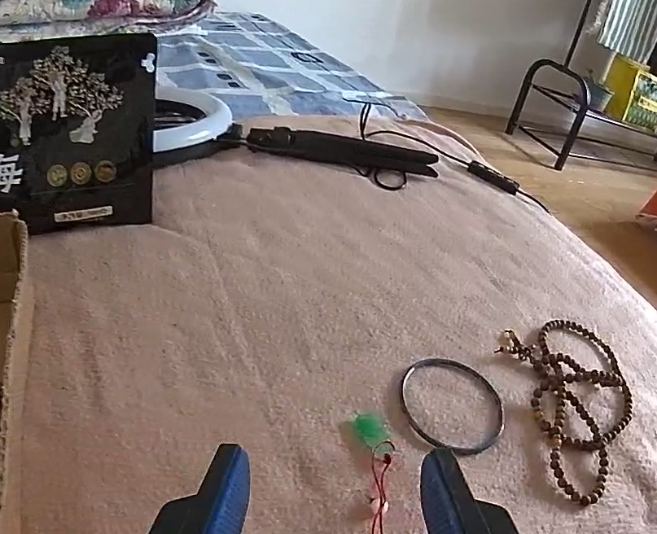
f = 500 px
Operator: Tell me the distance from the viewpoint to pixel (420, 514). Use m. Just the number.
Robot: 0.229
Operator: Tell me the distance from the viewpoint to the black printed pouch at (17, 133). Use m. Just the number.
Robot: 0.320
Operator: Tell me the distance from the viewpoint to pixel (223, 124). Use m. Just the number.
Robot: 0.523
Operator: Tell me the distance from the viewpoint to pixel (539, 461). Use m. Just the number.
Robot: 0.271
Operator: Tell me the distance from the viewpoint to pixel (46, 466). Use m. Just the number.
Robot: 0.206
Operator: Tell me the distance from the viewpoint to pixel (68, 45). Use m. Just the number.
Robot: 0.307
